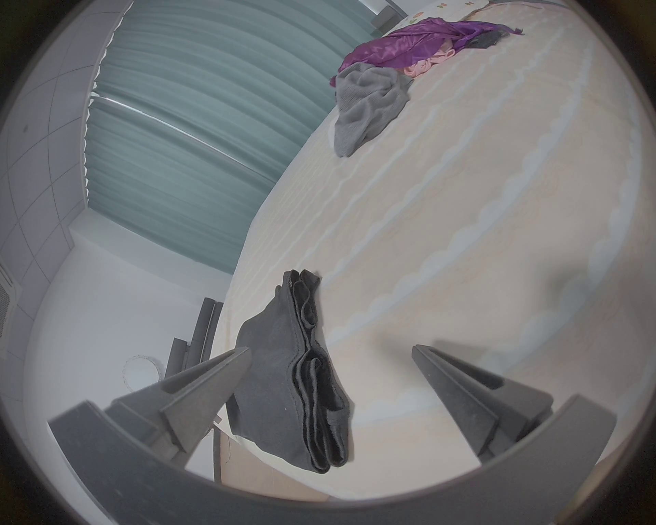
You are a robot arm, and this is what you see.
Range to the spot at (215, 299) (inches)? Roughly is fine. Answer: ~84 in
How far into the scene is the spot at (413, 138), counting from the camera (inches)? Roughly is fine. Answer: ~7 in
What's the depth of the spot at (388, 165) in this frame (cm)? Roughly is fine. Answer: ~21 cm
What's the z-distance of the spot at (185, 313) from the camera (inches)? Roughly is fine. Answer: ~80 in
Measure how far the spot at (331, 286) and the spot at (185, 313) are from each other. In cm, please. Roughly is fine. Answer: ~280 cm
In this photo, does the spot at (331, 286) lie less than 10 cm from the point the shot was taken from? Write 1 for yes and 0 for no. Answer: 0
